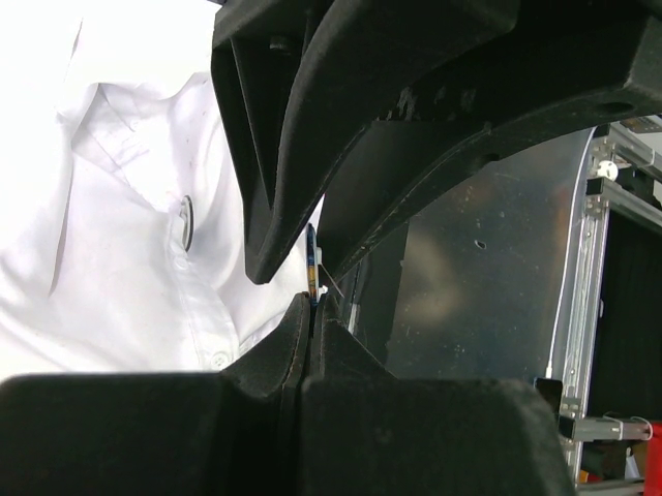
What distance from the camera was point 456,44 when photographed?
0.203 feet

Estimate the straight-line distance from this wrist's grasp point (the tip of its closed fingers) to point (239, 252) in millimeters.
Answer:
166

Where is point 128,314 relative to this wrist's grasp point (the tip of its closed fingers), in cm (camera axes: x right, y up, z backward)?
(-12.2, -2.0, -10.2)

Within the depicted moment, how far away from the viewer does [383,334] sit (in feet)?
1.610

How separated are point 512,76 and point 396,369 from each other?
454 millimetres

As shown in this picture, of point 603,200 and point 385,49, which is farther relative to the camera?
point 603,200

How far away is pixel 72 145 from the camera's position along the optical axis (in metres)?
0.325

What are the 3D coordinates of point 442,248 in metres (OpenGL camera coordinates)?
(0.145, 0.006, -0.541)

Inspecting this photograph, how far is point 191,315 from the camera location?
0.802 ft

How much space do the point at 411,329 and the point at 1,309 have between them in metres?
0.410

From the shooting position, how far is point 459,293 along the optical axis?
55.6cm

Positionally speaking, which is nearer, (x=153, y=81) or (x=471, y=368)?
(x=153, y=81)

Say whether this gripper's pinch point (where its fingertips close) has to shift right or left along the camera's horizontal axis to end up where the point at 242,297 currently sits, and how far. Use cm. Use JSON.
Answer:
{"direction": "left", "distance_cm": 5.5}

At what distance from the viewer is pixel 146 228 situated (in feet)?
0.864

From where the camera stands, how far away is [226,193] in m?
0.319

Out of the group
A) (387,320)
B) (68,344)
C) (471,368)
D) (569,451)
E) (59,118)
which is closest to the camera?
(68,344)

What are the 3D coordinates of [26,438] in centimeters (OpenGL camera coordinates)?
(-2.4, -1.4, -3.1)

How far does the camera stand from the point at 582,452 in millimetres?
707

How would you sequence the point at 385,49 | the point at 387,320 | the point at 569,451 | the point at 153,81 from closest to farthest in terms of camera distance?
the point at 385,49
the point at 153,81
the point at 387,320
the point at 569,451

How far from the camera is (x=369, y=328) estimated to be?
1.575 feet

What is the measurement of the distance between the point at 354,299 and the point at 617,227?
0.602 meters

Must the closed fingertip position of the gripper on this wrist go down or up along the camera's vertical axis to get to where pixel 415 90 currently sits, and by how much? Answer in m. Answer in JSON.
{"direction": "up", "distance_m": 0.064}

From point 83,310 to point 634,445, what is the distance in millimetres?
956

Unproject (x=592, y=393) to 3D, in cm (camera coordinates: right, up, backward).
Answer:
(46.7, -25.4, -72.4)

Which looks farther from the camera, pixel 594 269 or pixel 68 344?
pixel 594 269

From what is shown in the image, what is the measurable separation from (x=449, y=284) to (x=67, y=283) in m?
0.435
